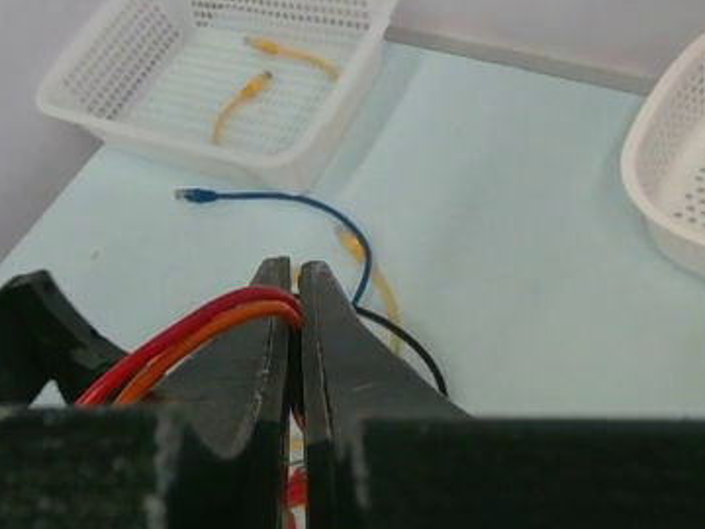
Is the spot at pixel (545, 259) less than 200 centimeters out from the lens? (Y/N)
Y

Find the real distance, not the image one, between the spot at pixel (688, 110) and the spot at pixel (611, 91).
About 99 millimeters.

